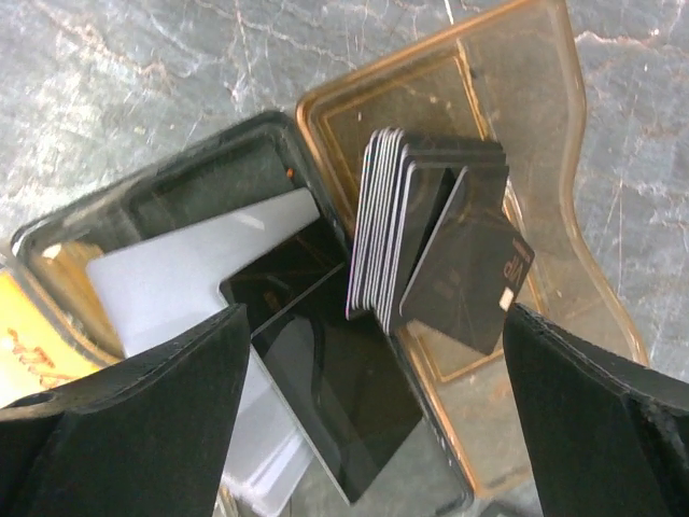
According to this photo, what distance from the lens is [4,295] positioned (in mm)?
177

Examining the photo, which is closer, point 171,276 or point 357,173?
point 171,276

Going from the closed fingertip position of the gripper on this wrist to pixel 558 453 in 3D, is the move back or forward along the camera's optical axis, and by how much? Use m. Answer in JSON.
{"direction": "back", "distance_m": 0.049}

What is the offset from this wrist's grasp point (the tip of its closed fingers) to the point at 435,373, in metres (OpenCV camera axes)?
(0.036, 0.040, 0.081)

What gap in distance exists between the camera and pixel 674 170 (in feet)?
0.697

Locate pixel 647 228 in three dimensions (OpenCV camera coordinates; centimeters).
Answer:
(15.2, -1.5, 22.0)

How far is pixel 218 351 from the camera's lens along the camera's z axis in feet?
0.397

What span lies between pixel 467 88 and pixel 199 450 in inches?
6.42

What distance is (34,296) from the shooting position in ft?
0.609

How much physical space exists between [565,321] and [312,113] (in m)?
0.162

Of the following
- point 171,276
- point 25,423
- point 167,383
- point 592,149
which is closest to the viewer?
point 25,423

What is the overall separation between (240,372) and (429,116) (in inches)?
4.89

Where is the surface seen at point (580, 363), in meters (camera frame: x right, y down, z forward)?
(0.048, 0.021, 0.091)

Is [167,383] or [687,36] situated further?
[687,36]

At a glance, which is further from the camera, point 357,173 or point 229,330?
point 357,173

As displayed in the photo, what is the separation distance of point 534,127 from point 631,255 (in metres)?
0.088

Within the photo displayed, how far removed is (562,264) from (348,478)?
0.459ft

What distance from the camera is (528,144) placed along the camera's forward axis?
7.86 inches

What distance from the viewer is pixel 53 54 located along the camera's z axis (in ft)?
0.555

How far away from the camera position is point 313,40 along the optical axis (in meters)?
0.177

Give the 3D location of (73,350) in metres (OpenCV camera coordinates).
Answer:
(-0.104, 0.036, 0.187)

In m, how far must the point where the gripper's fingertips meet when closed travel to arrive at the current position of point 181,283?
0.066

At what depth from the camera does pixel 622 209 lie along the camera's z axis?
21.6cm

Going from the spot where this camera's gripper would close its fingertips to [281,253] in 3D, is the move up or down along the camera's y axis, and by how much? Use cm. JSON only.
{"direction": "up", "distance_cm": 1.9}

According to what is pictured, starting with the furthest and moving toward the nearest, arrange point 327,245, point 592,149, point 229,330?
point 592,149
point 327,245
point 229,330

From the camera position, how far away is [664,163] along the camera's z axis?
21.0 cm

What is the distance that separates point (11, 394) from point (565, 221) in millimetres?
245
